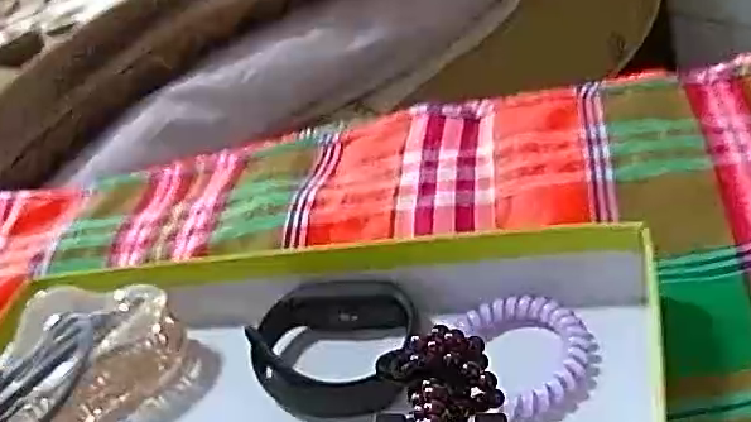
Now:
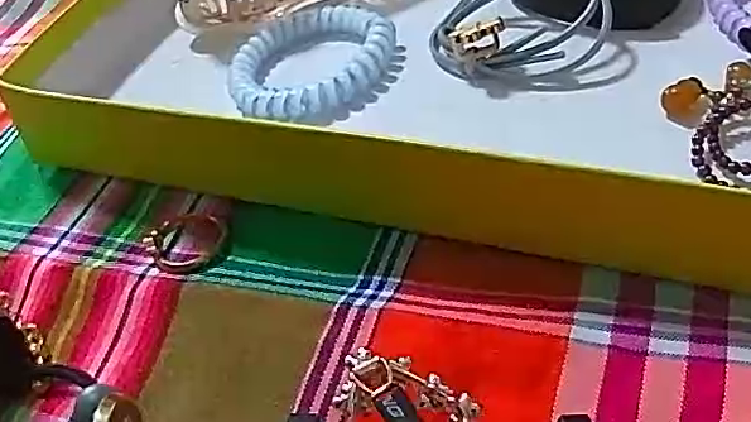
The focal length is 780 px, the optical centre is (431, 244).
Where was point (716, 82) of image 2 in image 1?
out of view
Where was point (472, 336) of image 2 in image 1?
out of view
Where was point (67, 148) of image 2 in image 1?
out of view
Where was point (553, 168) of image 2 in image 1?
out of view
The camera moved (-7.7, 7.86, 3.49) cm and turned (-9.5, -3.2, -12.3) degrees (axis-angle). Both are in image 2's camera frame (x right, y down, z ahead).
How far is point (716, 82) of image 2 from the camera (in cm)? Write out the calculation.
In image 1: out of view, so can't triangulate
Depth ≈ 21.4 cm
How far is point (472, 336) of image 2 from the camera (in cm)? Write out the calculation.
In image 1: out of view, so can't triangulate
Depth ≈ 16.9 cm
